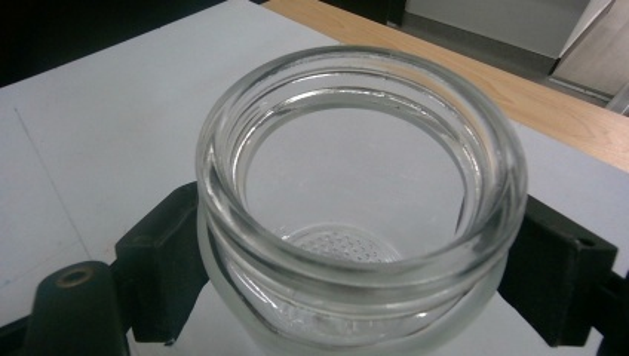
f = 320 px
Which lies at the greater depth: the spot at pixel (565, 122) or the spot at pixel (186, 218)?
The spot at pixel (565, 122)

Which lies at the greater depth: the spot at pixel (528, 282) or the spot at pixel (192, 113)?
The spot at pixel (192, 113)

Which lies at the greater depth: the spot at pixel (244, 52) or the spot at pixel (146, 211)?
The spot at pixel (244, 52)

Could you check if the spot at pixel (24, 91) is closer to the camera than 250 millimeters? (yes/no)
No

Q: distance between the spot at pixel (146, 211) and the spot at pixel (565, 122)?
354 millimeters

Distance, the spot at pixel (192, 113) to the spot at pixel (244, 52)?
111 millimeters

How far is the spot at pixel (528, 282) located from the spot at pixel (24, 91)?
442 millimeters

